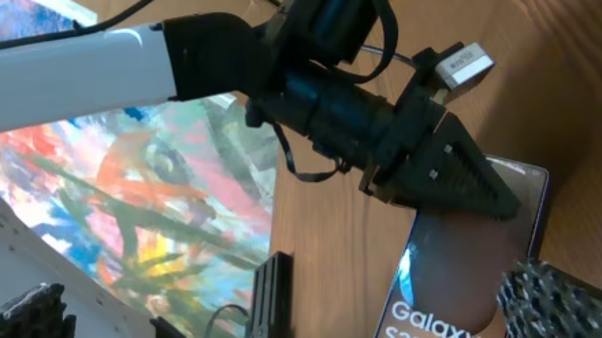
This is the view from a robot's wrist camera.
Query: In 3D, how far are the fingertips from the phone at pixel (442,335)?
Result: ~25 centimeters
